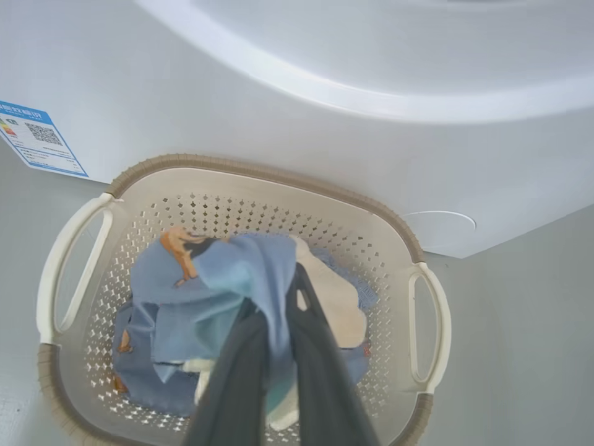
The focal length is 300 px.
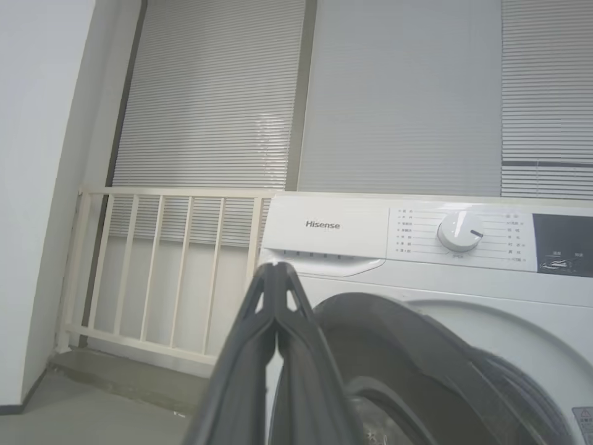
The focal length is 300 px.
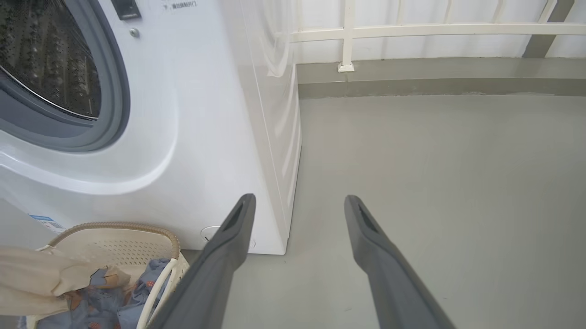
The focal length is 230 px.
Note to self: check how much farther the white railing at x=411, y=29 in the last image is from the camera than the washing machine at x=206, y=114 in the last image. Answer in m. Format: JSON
{"result_m": 0.629}

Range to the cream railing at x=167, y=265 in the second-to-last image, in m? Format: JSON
{"result_m": 1.321}

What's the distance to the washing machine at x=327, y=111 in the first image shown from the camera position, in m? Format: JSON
{"result_m": 0.219}

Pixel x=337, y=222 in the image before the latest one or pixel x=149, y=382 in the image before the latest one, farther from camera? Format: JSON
{"result": "pixel x=149, y=382 in the image before the latest one"}

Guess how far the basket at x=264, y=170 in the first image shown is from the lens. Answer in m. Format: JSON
{"result_m": 0.277}

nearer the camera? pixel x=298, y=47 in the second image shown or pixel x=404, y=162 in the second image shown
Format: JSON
{"result": "pixel x=404, y=162 in the second image shown"}

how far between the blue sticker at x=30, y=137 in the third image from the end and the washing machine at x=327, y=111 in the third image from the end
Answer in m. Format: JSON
{"result_m": 0.277}

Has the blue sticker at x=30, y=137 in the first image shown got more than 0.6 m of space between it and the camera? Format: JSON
{"result": false}

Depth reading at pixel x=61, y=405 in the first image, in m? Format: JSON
{"result_m": 0.168}

